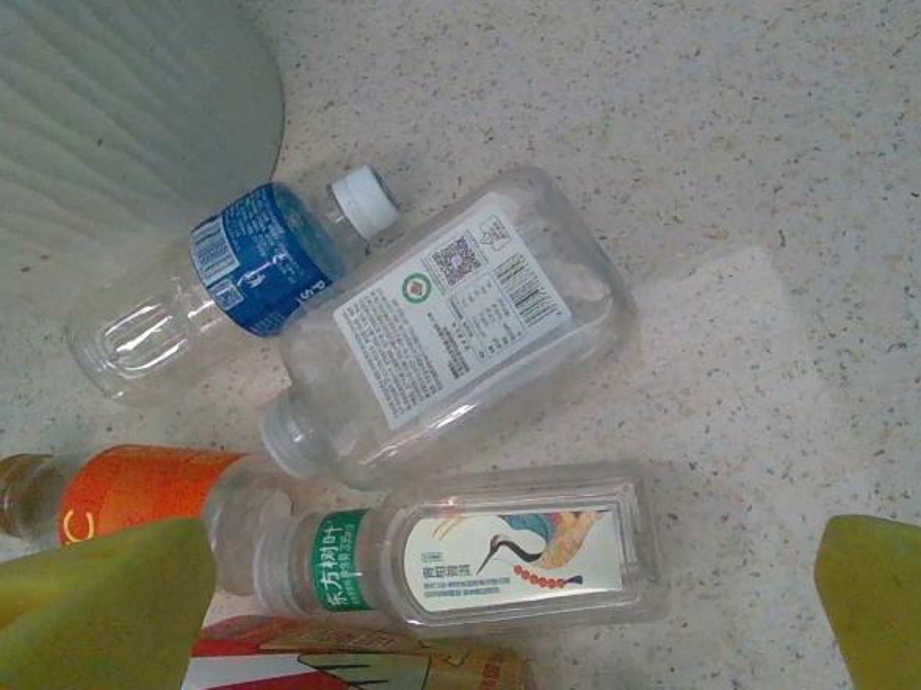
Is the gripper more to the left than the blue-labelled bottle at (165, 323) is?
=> no
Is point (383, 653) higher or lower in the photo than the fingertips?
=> lower
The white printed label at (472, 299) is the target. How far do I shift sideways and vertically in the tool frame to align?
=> 0.015 m to the left, 0.030 m down
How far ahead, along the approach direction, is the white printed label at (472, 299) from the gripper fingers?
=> 0.157 m
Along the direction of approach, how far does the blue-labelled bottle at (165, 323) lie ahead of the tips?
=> 0.174 m
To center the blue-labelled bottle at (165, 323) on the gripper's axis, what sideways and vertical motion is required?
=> 0.153 m to the left, 0.049 m down
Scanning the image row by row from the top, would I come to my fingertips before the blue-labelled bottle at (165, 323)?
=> no
